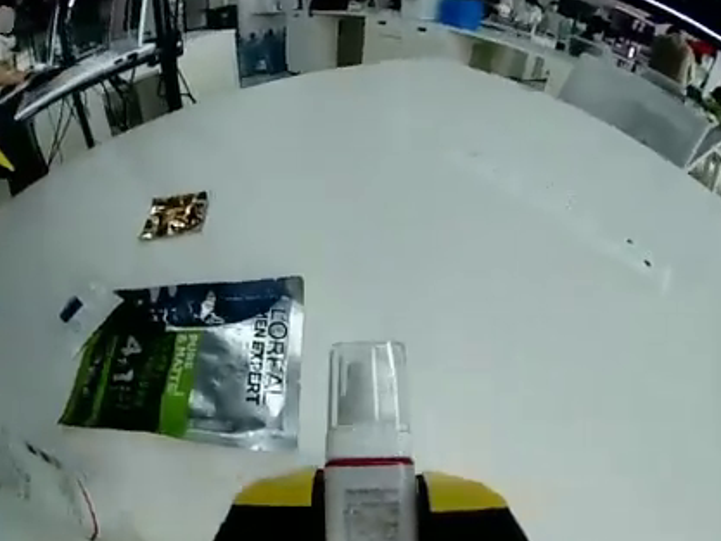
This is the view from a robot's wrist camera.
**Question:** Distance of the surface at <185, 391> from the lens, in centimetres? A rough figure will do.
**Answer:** About 18 centimetres from the camera.

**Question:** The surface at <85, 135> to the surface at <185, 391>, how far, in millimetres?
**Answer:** Best guess: 1667 millimetres.

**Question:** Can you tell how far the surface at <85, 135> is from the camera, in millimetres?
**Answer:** The depth is 1196 millimetres.

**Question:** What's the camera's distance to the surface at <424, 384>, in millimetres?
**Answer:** 194 millimetres from the camera.

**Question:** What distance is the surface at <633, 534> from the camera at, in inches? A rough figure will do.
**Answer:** 5 inches.

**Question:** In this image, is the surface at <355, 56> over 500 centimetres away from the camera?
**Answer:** No.

